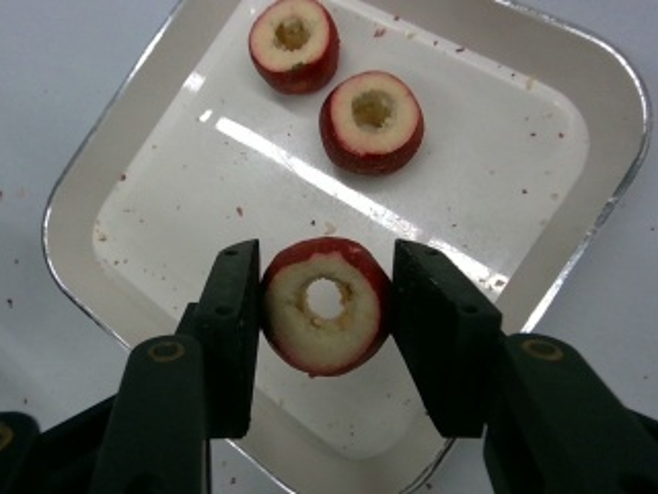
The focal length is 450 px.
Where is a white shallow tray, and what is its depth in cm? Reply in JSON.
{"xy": [200, 173], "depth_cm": 16.3}
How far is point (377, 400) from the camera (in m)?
0.14
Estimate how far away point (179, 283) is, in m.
0.16
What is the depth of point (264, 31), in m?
0.14
